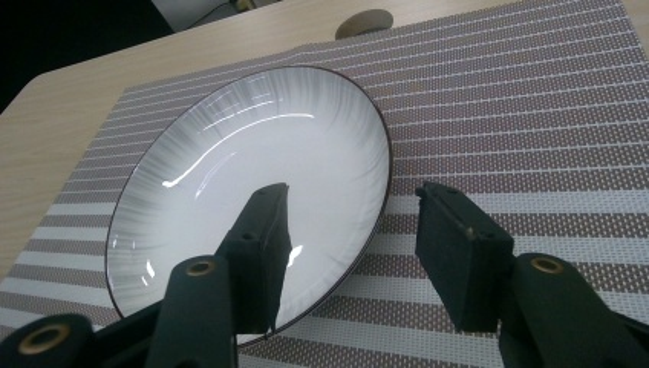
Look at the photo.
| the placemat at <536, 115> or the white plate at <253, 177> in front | placemat |
